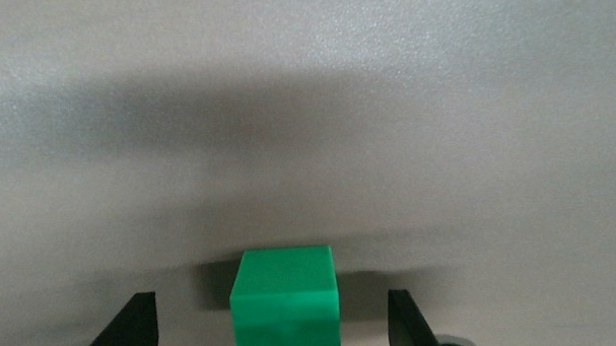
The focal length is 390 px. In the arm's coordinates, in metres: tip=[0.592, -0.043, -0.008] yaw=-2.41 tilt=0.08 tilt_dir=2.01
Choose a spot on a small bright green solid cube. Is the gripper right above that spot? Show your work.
Small bright green solid cube: pixel (286, 294)
Where the gripper would land: (273, 297)
Offset right in the picture ≈ 0.008 m
Offset up in the picture ≈ 0.022 m
Picture right, in the arm's axes = (cos(yaw), sin(yaw)) = (cos(-2.41), sin(-2.41)) = (-0.744, -0.668)
Picture up, in the arm's axes = (-sin(yaw), cos(yaw)) = (0.668, -0.744)
Move = offset right * picture right + offset up * picture up = 0.008 * (-0.744, -0.668) + 0.022 * (0.668, -0.744) = (0.009, -0.022) m
Target = tip + move = (0.592, -0.043) + (0.009, -0.022) = (0.601, -0.065) m
Distance to move = sqrt(0.009^2 + (-0.022)^2) = 0.024 m
Lined up (within 0.02 m)? 0.024 >= 0.02, so no
